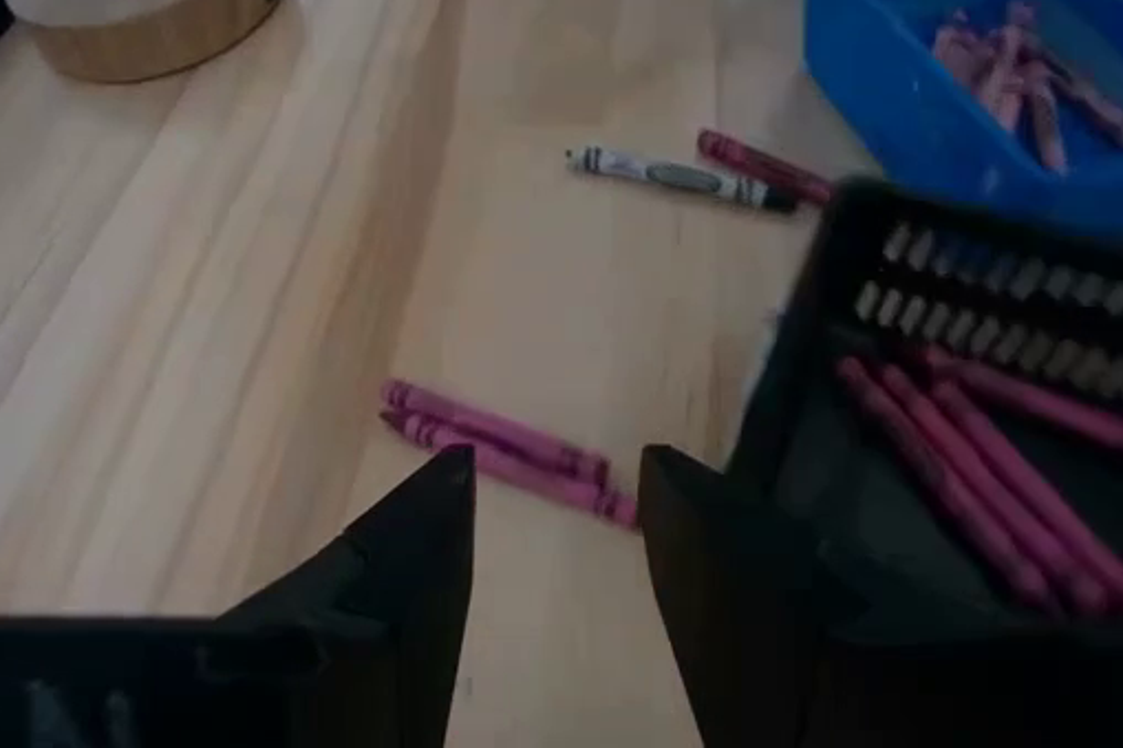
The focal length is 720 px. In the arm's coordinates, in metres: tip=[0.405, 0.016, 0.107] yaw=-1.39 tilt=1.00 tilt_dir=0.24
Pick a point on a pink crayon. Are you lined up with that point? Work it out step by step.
Pink crayon: at (762, 171)
Going straight down, the gripper lands at: (579, 661)
Gap right in the image: about 0.084 m
Gap up in the image: about 0.174 m
Image right, in the arm's axes = (cos(yaw), sin(yaw)) = (cos(-1.39), sin(-1.39)) = (0.180, -0.984)
Image up, in the arm's axes = (-sin(yaw), cos(yaw)) = (0.984, 0.180)
Move = gap right * image right + gap up * image up = 0.084 * (0.180, -0.984) + 0.174 * (0.984, 0.180) = (0.186, -0.051) m
Target = tip + move = (0.405, 0.016) + (0.186, -0.051) = (0.591, -0.035) m
Length of the move = sqrt(0.186^2 + (-0.051)^2) = 0.193 m
Lined up (within 0.02 m)? 0.193 >= 0.02, so no
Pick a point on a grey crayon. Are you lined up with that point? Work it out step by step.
Grey crayon: at (660, 171)
Going straight down, the gripper lands at: (579, 661)
Gap right in the image: about 0.045 m
Gap up in the image: about 0.178 m
Image right, in the arm's axes = (cos(yaw), sin(yaw)) = (cos(-1.39), sin(-1.39)) = (0.180, -0.984)
Image up, in the arm's axes = (-sin(yaw), cos(yaw)) = (0.984, 0.180)
Move = gap right * image right + gap up * image up = 0.045 * (0.180, -0.984) + 0.178 * (0.984, 0.180) = (0.183, -0.012) m
Target = tip + move = (0.405, 0.016) + (0.183, -0.012) = (0.588, 0.004) m
Length of the move = sqrt(0.183^2 + (-0.012)^2) = 0.183 m
Lined up (within 0.02 m)? 0.183 >= 0.02, so no
